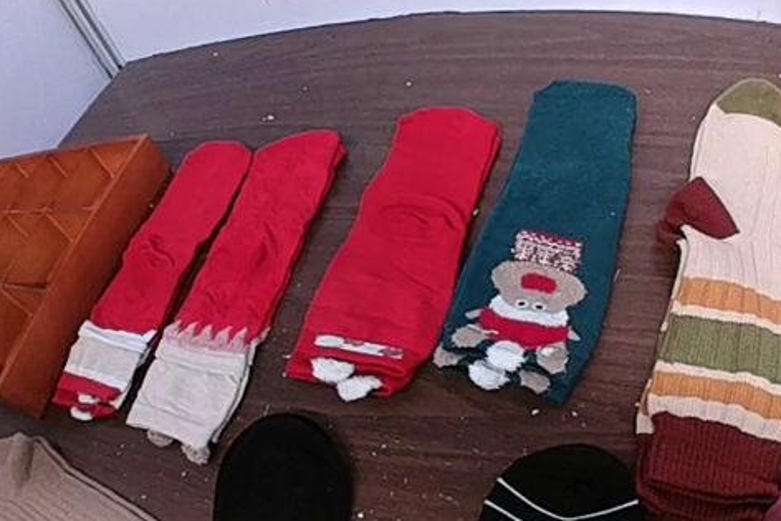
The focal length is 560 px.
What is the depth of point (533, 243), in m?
0.338
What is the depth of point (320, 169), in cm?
43.3
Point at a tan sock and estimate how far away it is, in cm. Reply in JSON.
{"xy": [7, 492], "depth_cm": 32.5}
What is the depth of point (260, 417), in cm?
33.2
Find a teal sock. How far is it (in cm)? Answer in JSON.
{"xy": [533, 293], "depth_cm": 32.9}
